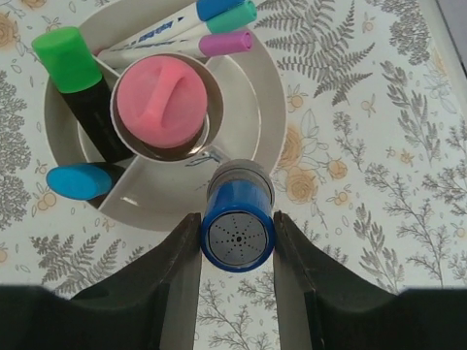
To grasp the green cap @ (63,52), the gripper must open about 25 mm.
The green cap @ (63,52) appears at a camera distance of 207 mm.
